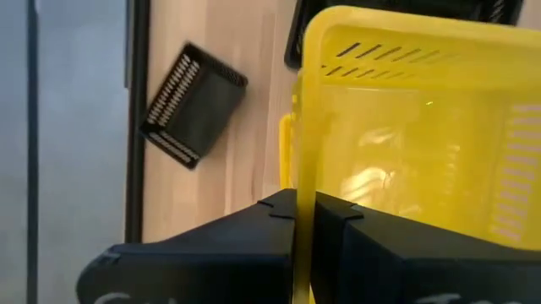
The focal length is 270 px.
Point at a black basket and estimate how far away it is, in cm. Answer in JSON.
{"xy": [199, 94], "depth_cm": 45.3}
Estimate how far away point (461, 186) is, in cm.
17.0
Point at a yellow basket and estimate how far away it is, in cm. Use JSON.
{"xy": [410, 130], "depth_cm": 16.6}
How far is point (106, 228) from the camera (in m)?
1.41
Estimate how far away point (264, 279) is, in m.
0.04
